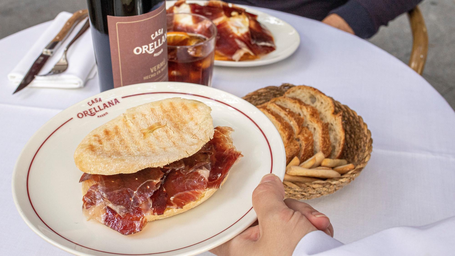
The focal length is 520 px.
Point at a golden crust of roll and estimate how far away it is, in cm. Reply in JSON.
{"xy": [146, 137], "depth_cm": 51.1}
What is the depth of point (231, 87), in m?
0.766
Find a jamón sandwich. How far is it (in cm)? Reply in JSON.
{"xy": [153, 163], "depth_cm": 47.5}
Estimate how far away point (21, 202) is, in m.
0.462
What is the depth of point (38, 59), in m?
0.754
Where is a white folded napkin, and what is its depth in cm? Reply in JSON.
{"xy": [73, 55], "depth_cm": 77.4}
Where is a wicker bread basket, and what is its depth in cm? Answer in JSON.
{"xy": [350, 150], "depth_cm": 66.0}
